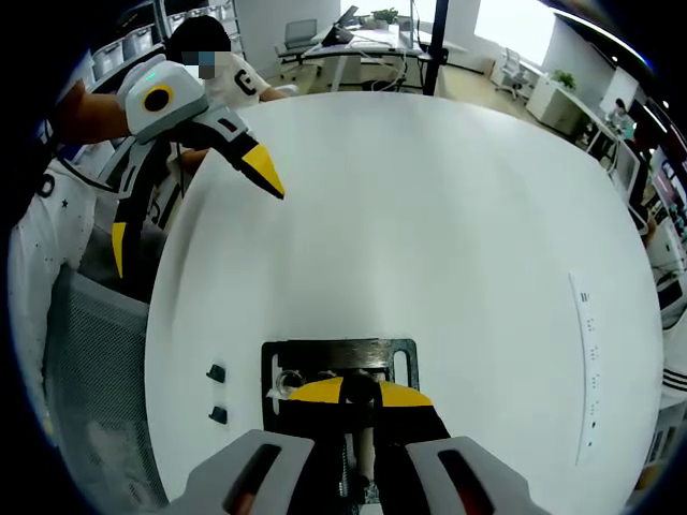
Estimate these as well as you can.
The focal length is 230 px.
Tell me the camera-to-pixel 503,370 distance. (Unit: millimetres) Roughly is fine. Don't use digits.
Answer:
One hundred seventy-eight millimetres.
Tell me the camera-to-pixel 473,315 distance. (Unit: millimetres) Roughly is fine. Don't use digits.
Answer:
Two hundred three millimetres.
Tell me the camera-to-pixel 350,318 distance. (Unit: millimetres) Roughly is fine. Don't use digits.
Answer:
Two hundred five millimetres.
